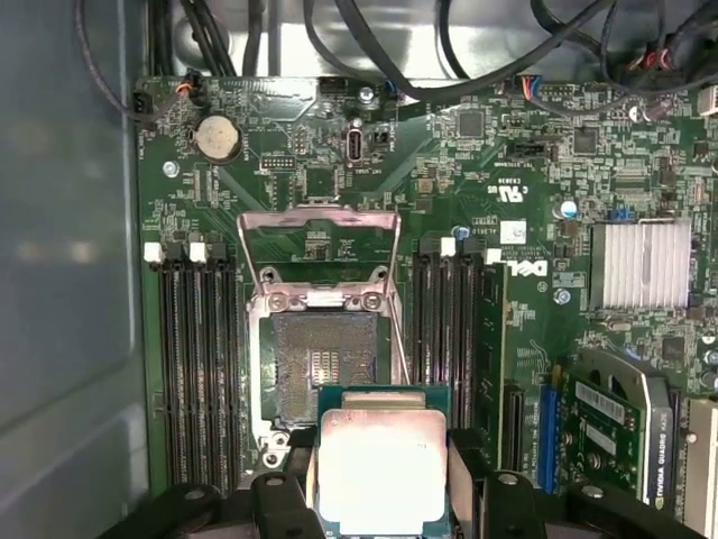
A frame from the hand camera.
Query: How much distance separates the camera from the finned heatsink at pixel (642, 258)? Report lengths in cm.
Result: 21.8 cm, roughly.
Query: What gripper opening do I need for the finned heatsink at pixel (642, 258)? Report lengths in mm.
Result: Somewhere near 48 mm.
